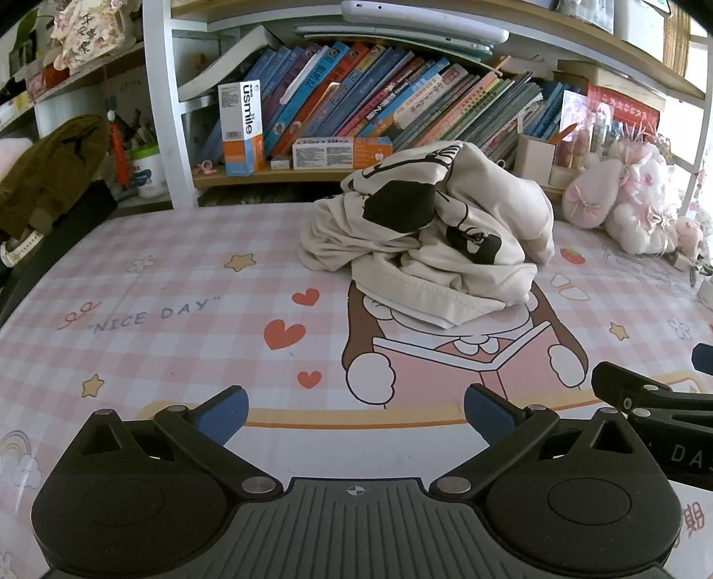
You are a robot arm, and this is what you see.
I need to know which of the surface at (373,247) and the surface at (464,171) is farther from the camera.
surface at (373,247)
Range to the surface at (611,299) (centimetres)? No need to be exact. Digits only.
30
How far off is the surface at (410,238) from whoever took this picture (centimetres)? No need to be exact. Digits only.
30
